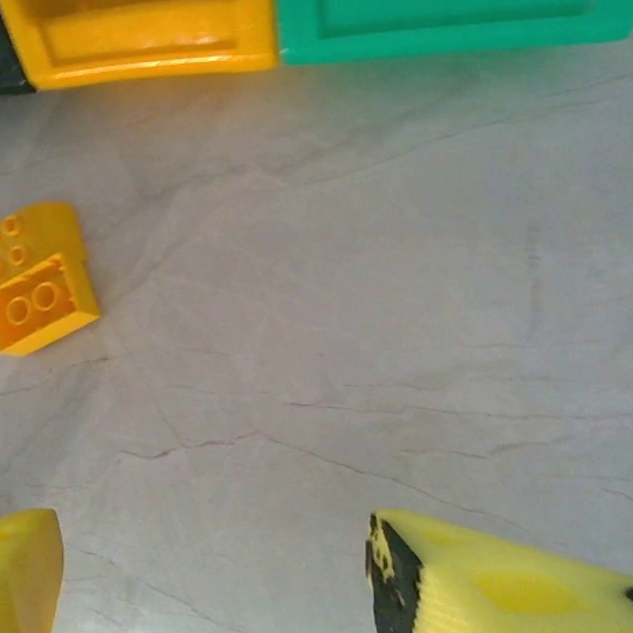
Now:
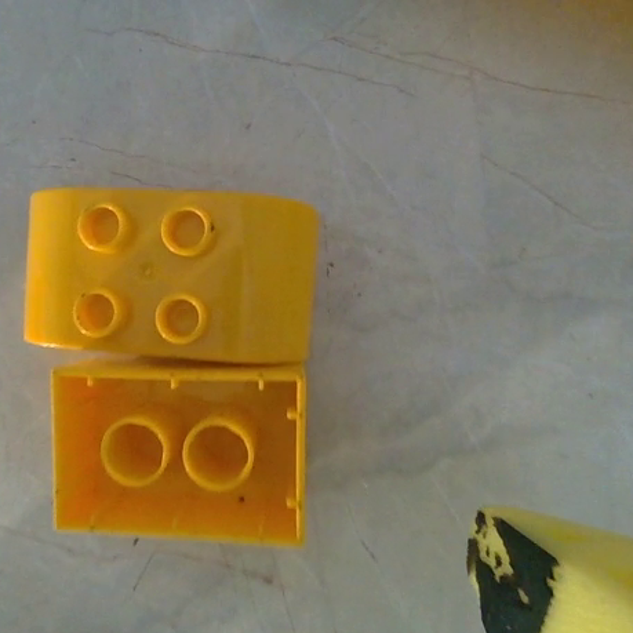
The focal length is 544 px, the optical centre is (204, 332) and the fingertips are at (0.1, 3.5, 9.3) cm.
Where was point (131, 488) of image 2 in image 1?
[21, 324]
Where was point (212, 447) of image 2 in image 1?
[42, 294]
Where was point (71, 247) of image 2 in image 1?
out of view
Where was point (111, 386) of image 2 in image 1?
[3, 291]
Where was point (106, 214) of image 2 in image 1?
out of view
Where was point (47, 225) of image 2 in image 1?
out of view
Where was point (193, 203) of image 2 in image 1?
[10, 215]
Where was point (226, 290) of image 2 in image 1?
[29, 238]
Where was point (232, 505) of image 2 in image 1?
[55, 311]
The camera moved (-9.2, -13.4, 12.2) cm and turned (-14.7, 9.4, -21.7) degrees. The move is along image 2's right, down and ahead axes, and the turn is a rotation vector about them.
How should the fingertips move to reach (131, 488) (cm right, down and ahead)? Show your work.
Match in image 1: (21, 324)
Lens distortion: small
With the camera's turn undone = (21, 324) rotated by (14.7, -9.4, 21.7) degrees = (-50, 82)
Parallax in y = 82 - 488 = -406 px
Pixels from centre = 82 - 332 = -250 px
Depth = (focal length × move down - pixels from centre × move ahead) / parallax = (544 × (-13.4) - (-250) × 12.2) / (-406) = (-7289.6 - (-3050)) / (-406) = -4239.6 / (-406) = 10.4 cm
Right of the camera = (x - centre x) × depth / focal length = (131 - 204) × 10.4 / 544 = -1.4 cm
Down from the camera = (y - centre y) × depth / focal length = (488 - 332) × 10.4 / 544 = 3.0 cm
Offset = (right, down, depth) - fingertips = (-1.4, 3.0, 10.4) - (0.1, 3.5, 9.3) = (-1.5, -0.5, 1.1) cm
Would closing now pinch that exact spot? maybe
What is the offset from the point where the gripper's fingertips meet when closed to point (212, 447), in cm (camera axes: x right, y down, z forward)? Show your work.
Match in image 1: (42, 294)
Lens distortion: small
With the camera's turn undone = (42, 294) rotated by (14.7, -9.4, 21.7) degrees = (-17, 58)
Parallax in y = 58 - 447 = -389 px
Pixels from centre = 58 - 332 = -274 px
Depth = (focal length × move down - pixels from centre × move ahead) / parallax = (544 × (-13.4) - (-274) × 12.2) / (-389) = (-7289.6 - (-3342.8)) / (-389) = -3946.8 / (-389) = 10.1 cm
Right of the camera = (x - centre x) × depth / focal length = (212 - 204) × 10.1 / 544 = 0.1 cm
Down from the camera = (y - centre y) × depth / focal length = (447 - 332) × 10.1 / 544 = 2.1 cm
Offset = (right, down, depth) - fingertips = (0.1, 2.1, 10.1) - (0.1, 3.5, 9.3) = (0.0, -1.4, 0.8) cm
Would closing now pinch that exact spot? maybe
